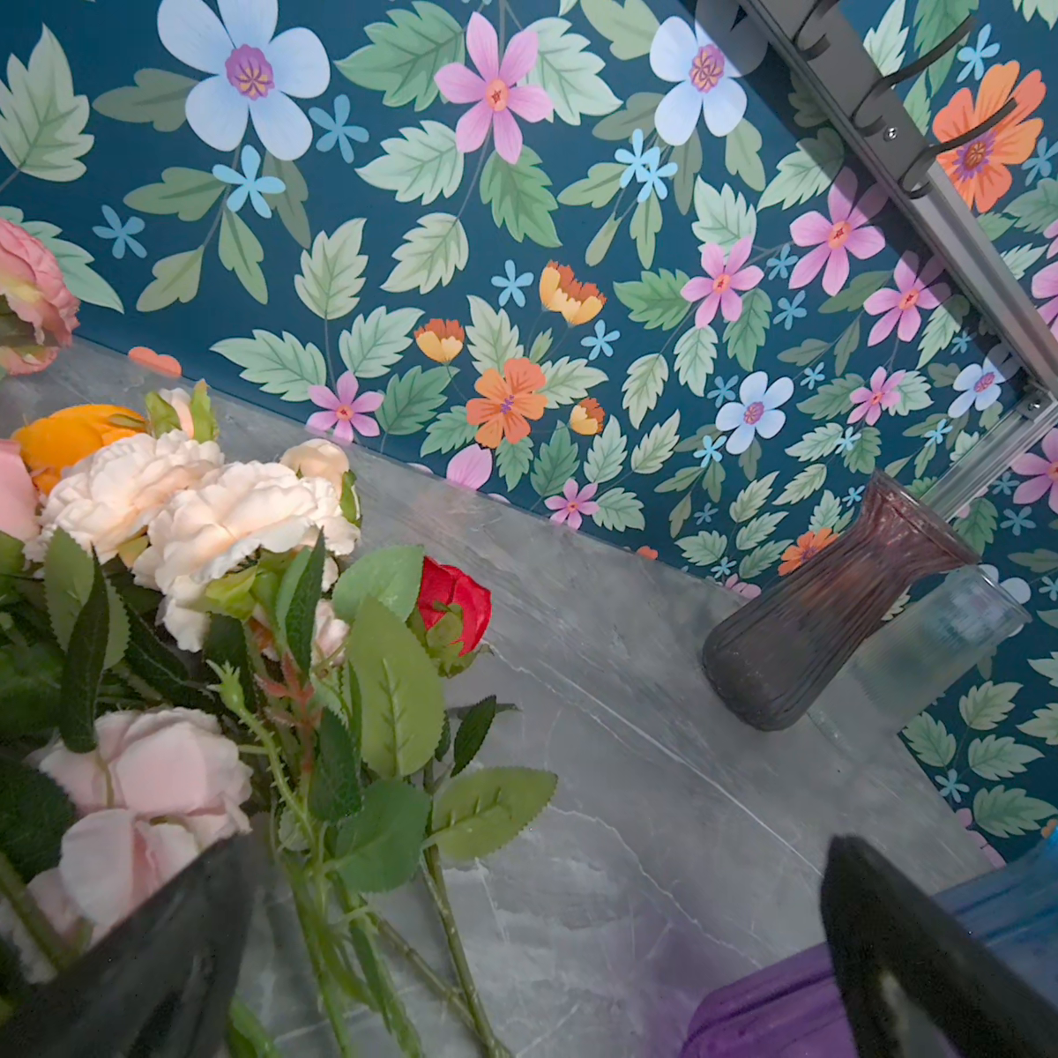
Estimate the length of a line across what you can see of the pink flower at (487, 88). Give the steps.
Actual size ≈ 7.8 cm
Opposite edges: (436, 73), (552, 107)
Size in the image = √((552 − 436)² + (107 − 73)²) = 121 px
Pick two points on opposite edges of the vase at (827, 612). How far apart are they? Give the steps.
Actual size ≈ 21.8 cm
Opposite edges: (729, 708), (931, 511)
Size in the image = √((931 − 729)² + (708 − 511)²) = 282 px
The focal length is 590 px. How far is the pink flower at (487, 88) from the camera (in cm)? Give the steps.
Distance = focal length × actual size / size in the image = 590 × 7.8 / 121 = 38.0 cm
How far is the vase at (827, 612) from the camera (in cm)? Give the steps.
Distance = focal length × actual size / size in the image = 590 × 21.8 / 282 = 45.6 cm
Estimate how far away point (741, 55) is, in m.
0.414
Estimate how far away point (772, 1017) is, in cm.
24.5
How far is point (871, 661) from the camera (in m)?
0.595
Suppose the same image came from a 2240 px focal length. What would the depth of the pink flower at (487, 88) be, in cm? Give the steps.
Distance = focal length × actual size / size in the image = 2240 × 7.8 / 121 = 144.4 cm
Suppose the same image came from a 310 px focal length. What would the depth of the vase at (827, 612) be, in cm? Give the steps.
Distance = focal length × actual size / size in the image = 310 × 21.8 / 282 = 24.0 cm
